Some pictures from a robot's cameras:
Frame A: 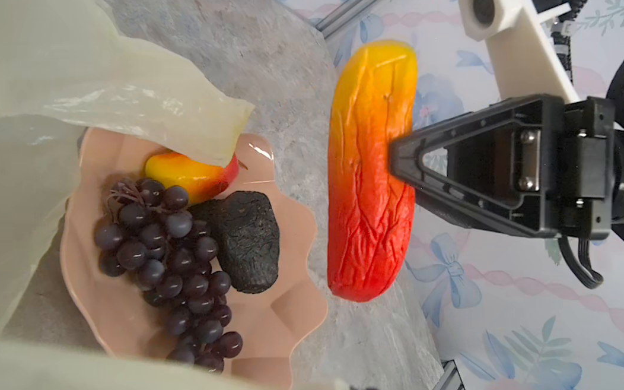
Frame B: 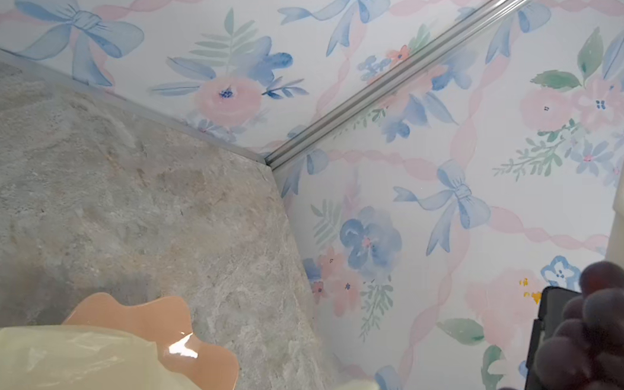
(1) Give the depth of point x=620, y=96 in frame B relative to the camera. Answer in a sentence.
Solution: The depth is 65.3 cm.
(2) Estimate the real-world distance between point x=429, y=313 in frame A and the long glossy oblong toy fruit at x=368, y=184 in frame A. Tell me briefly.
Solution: Estimated: 69.6 cm.
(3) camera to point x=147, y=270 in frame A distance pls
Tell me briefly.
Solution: 30.4 cm, roughly.
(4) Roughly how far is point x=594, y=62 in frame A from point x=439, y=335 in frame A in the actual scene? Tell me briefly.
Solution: ~55.5 cm
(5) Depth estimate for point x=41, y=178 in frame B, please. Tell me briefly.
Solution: Looks like 49.3 cm.
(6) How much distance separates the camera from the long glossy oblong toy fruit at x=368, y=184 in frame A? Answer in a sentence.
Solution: That's 17.8 cm.
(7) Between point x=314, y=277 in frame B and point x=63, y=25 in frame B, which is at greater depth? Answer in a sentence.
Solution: Point x=314, y=277 in frame B lies farther out.
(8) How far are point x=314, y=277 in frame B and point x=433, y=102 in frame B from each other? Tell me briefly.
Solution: Around 45.6 cm, point to point.
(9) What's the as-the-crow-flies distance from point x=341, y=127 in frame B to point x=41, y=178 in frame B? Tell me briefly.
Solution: Roughly 60.7 cm in a straight line.
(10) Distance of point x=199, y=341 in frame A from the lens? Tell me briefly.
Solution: Close to 31.9 cm.
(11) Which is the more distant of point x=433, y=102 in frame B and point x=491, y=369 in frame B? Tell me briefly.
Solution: Point x=433, y=102 in frame B.
